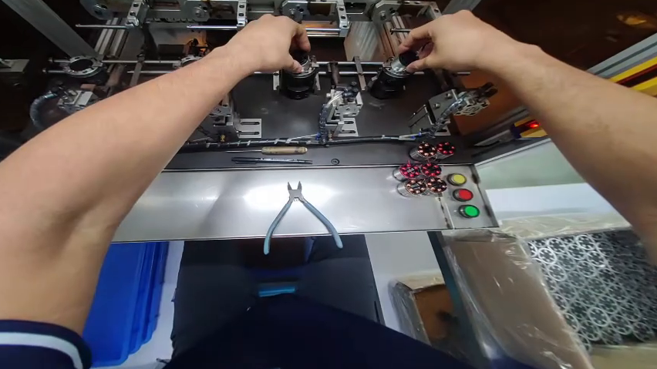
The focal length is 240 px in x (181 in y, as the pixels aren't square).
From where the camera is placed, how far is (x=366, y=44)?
3.142 feet

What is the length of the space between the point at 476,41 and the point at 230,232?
2.300 feet

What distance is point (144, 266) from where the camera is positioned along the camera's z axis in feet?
2.69

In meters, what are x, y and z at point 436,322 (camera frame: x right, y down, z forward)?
(0.366, 0.640, 1.007)

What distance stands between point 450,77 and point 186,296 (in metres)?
0.88

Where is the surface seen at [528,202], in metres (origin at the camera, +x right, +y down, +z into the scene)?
(0.688, 0.074, 0.968)

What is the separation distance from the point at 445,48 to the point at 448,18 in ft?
0.16

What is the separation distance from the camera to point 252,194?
0.66 metres

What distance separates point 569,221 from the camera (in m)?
0.53

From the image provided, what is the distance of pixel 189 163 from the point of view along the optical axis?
390 millimetres

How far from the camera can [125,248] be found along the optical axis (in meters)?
0.74

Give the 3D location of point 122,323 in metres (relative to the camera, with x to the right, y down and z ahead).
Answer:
(-0.643, 0.568, 0.739)

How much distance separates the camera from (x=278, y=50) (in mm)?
267

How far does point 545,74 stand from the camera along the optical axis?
255 mm

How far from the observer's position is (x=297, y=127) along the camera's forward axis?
0.46m
